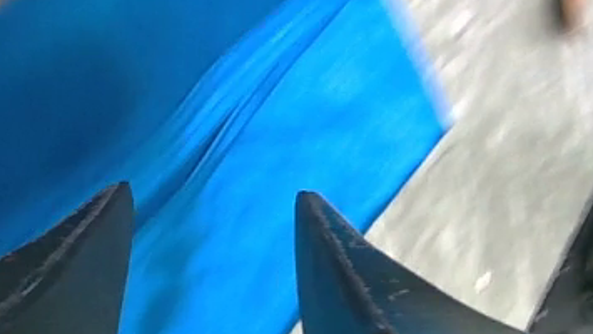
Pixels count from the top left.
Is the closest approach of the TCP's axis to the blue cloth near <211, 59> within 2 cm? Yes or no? no
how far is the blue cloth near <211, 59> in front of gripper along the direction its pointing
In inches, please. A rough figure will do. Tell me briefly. The approach depth from the fingertips to the blue cloth near <211, 59> is about 3 in.
